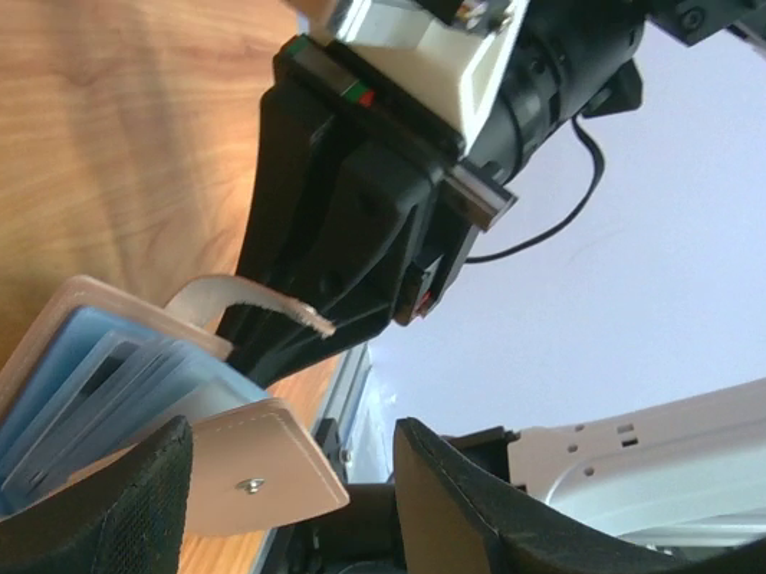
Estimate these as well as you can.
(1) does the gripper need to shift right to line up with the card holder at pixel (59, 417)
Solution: no
